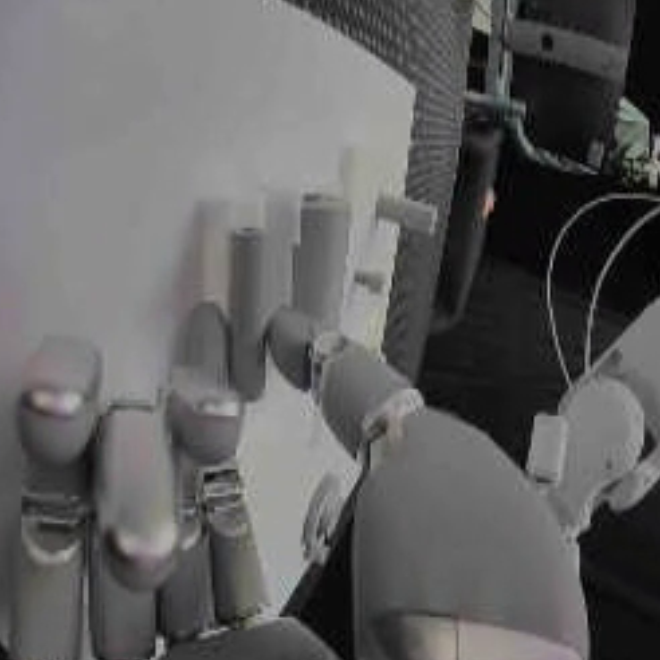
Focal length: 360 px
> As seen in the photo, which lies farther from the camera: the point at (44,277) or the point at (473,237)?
the point at (473,237)
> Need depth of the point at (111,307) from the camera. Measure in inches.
3.7 in
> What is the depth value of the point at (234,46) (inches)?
4.5 in
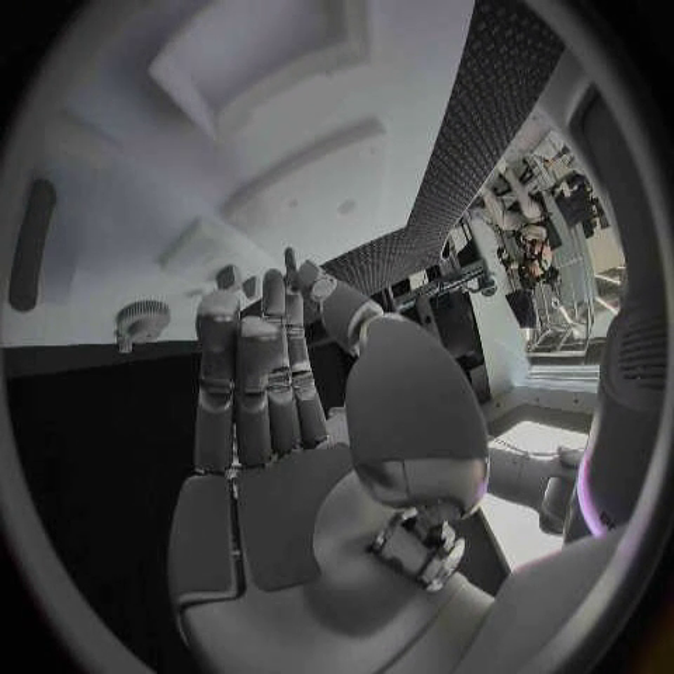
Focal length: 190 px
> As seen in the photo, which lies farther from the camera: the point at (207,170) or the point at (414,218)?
the point at (414,218)
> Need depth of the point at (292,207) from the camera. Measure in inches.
5.0 in
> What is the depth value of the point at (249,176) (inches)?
3.6 in
